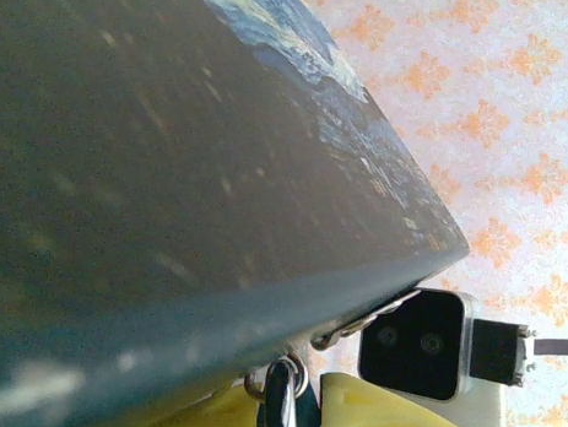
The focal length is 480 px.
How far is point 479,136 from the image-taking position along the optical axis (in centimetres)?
58.4

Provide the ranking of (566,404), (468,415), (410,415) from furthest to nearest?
1. (566,404)
2. (468,415)
3. (410,415)

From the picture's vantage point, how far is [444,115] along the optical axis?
59.6 centimetres

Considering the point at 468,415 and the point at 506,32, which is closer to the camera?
the point at 468,415

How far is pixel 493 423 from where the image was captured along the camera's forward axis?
18.7cm

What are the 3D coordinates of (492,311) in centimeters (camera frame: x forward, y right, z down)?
(57.8, 25.2, 11.8)

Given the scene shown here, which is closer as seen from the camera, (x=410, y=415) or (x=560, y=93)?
(x=410, y=415)

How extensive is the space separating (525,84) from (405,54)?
14.7 cm

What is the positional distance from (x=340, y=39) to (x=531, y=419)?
524 millimetres

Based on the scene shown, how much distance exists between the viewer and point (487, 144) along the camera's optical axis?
58.1 cm

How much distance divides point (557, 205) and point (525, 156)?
68 millimetres

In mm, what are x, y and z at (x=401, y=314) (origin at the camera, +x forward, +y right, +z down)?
(195, 48, 41)

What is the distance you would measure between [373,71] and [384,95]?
0.111 ft

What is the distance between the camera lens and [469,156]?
1.925 ft

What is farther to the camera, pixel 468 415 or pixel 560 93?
pixel 560 93

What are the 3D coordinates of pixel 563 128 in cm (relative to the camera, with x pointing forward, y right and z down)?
(55.9, 32.6, -9.9)

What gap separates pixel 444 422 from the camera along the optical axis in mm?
70

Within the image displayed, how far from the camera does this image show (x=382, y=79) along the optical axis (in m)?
0.617

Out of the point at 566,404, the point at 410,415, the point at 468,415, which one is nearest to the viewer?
the point at 410,415

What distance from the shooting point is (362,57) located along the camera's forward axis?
2.047 ft

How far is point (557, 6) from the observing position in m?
0.562

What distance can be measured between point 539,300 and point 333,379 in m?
0.566

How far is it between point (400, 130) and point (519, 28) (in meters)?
0.180
